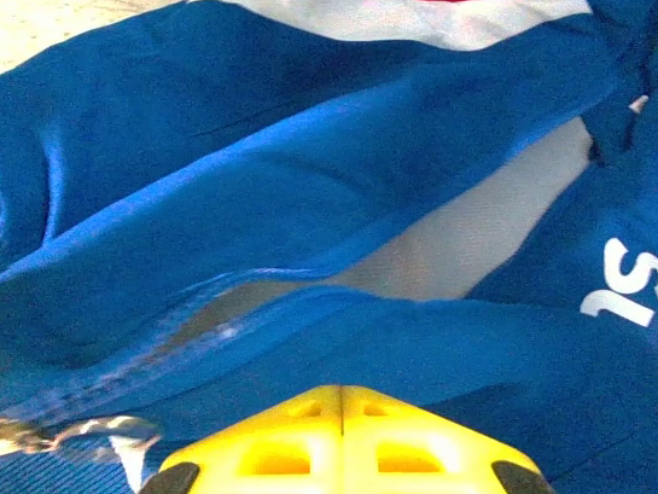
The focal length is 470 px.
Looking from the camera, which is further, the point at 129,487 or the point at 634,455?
the point at 634,455

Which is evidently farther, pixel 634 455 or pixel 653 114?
pixel 653 114

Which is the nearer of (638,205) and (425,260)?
(425,260)

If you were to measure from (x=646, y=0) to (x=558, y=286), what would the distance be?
266 mm

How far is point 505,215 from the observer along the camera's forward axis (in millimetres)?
274

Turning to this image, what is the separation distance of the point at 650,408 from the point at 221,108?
0.233 m

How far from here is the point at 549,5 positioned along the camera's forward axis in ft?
1.020

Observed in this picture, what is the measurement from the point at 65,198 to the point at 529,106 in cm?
25.1

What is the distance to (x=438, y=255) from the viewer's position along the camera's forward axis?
248 millimetres

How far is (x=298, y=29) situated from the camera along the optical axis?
9.37 inches

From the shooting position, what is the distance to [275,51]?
0.233 metres

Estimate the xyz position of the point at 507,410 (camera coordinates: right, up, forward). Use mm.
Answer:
(72, -66, 191)

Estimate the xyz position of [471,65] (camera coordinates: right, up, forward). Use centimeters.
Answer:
(8.3, 10.5, 27.0)

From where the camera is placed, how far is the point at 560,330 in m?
0.205

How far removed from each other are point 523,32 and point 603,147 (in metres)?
0.093

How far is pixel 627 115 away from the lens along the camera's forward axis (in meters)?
0.323

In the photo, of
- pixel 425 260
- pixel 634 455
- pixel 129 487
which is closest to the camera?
pixel 129 487

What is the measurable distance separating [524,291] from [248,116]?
0.549 ft

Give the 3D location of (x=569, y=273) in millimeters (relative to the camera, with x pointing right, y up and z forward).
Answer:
(131, -14, 256)

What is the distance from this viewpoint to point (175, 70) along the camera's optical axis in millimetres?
211

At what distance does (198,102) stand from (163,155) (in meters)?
0.031

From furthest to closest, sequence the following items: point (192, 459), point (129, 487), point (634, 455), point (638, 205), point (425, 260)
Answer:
point (638, 205) > point (425, 260) > point (634, 455) > point (129, 487) > point (192, 459)

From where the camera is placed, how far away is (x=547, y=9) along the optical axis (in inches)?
12.21
